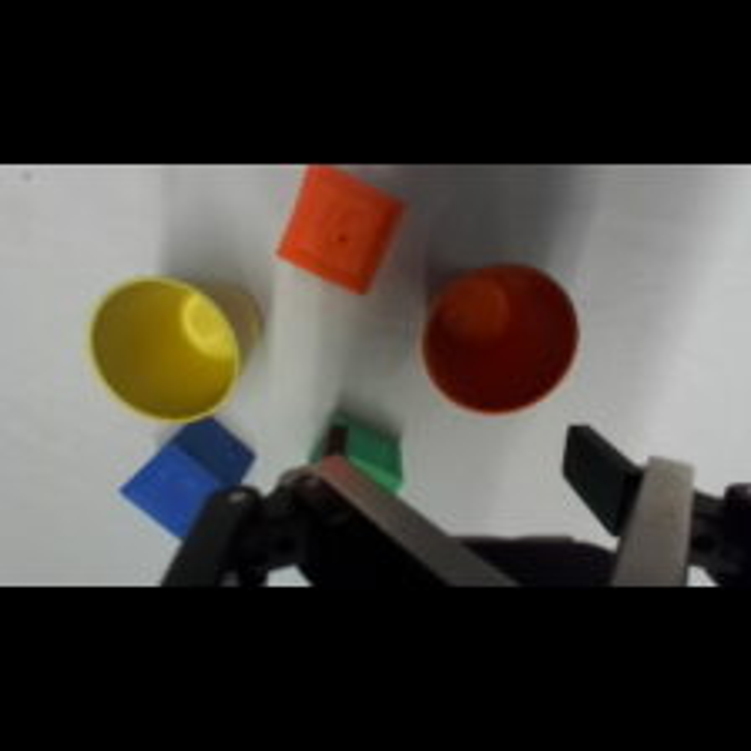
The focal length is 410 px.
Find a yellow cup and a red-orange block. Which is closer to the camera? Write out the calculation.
Yellow cup: at (162, 347), depth ≈ 26.5 cm
Red-orange block: at (340, 229), depth ≈ 21.9 cm
Comparison: 21.9 < 26.5
Closer to the camera: red-orange block
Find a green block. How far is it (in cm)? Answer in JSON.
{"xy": [363, 450], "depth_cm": 27.4}
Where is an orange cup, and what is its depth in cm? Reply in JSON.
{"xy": [501, 340], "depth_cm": 28.1}
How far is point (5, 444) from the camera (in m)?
0.319
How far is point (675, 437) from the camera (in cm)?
30.9
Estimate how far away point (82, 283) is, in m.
0.278
